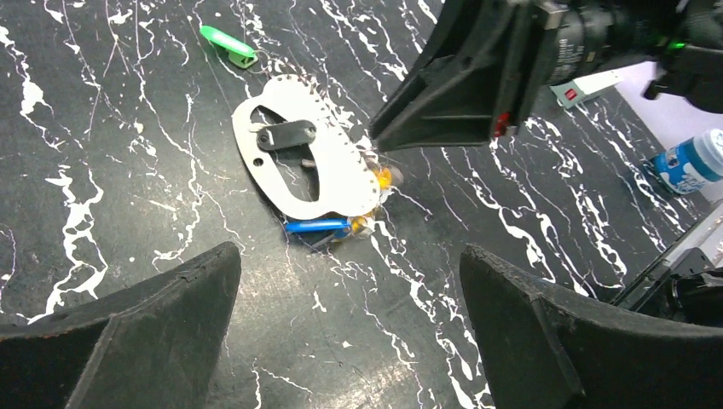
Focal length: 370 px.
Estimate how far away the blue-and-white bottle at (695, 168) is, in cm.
49.1
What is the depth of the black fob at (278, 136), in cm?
30.7
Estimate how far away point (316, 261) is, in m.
0.276
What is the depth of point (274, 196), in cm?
27.8
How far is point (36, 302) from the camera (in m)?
0.205
